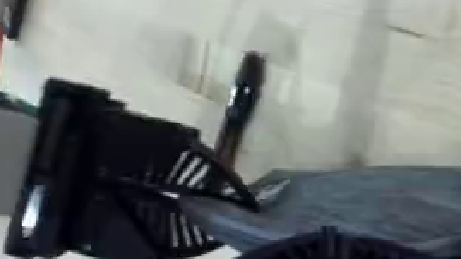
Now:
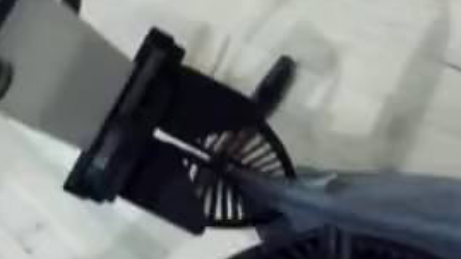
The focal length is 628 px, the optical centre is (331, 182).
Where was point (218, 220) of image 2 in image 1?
[177, 249]
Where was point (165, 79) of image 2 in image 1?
[74, 129]
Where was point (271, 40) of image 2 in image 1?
[240, 37]
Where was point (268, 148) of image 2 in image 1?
[210, 169]
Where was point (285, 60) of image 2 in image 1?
[251, 57]
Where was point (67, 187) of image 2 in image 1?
[10, 252]
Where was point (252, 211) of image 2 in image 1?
[205, 236]
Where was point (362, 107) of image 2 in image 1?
[323, 94]
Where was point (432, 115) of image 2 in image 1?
[385, 90]
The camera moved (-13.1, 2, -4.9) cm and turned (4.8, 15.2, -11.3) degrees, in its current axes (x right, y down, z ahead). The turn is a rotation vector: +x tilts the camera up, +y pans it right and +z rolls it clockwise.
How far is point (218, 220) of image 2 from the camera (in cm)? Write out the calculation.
Match in image 1: (177, 249)
Lens distortion: small
Corrected for the turn = (177, 249) rotated by (-4.8, -15.2, 11.3) degrees = (-36, 260)
Parallax in x = -36 - 218 = -254 px
Pixels from centre = -36 - 331 = -367 px
Depth = (focal length · move right - pixels from centre · move ahead) / parallax = (628 · (-13.1) - (-367) · (-4.9)) / (-254) = (-8226.8 - 1798.3) / (-254) = -10025.1 / (-254) = 39.5 cm
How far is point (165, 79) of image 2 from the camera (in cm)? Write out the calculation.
Match in image 1: (74, 129)
Lens distortion: small
Corrected for the turn = (74, 129) rotated by (-4.8, -15.2, 11.3) degrees = (-132, 102)
Parallax in x = -132 - 165 = -297 px
Pixels from centre = -132 - 331 = -463 px
Depth = (focal length · move right - pixels from centre · move ahead) / parallax = (628 · (-13.1) - (-463) · (-4.9)) / (-297) = (-8226.8 - 2268.7) / (-297) = -10495.5 / (-297) = 35.3 cm
